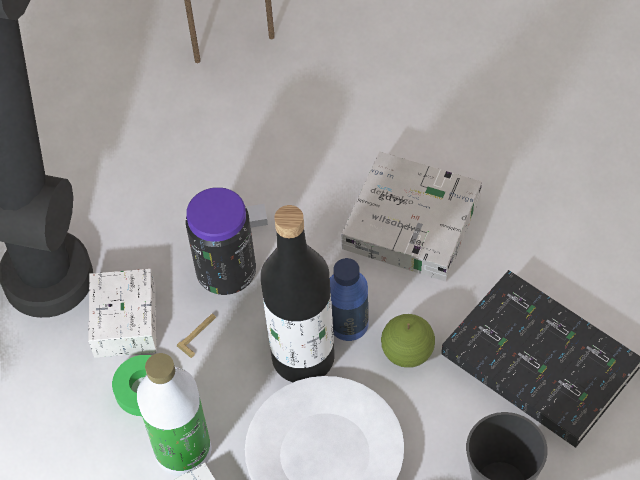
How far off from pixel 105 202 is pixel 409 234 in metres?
0.400

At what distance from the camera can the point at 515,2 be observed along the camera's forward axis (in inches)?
80.38

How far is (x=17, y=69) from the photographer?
1.516 m

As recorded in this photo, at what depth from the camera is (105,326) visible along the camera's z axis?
5.690 ft

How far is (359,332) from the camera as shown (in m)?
1.749

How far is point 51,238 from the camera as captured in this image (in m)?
1.668

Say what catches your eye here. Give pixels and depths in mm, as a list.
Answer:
- bottle (173, 416): 1548 mm
- hex key (193, 335): 1764 mm

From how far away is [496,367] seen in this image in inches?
67.10

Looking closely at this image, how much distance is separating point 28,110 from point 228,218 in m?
0.272

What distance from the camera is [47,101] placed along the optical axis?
6.490ft

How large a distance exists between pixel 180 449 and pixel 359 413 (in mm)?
220

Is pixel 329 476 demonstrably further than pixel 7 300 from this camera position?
No

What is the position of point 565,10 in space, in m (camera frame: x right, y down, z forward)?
(0.343, -0.320, 2.030)

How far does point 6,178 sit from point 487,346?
589 mm

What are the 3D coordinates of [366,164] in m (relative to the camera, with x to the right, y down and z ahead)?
(0.061, -0.099, 1.900)

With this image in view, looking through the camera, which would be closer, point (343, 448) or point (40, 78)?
point (343, 448)

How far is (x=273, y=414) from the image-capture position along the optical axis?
1.693 metres

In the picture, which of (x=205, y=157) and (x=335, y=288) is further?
(x=205, y=157)
